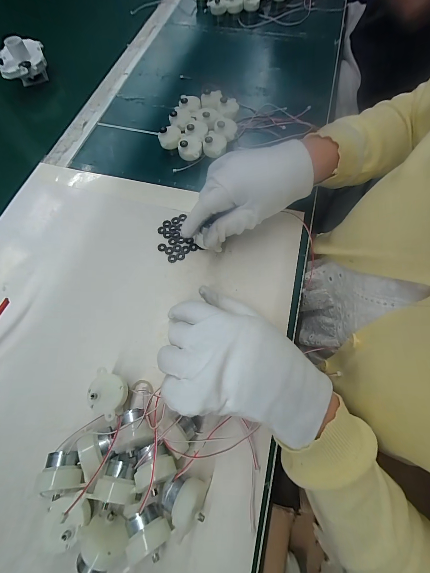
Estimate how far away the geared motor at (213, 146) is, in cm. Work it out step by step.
Edge pixels: (214, 131), (214, 159)
True size ≈ 3.8 cm
Apparent size = 159 − 131 = 28 px
Focal length ≈ 250 px
Depth = focal length × true size ÷ apparent size = 250 × 3.8 ÷ 28 = 33.9 cm
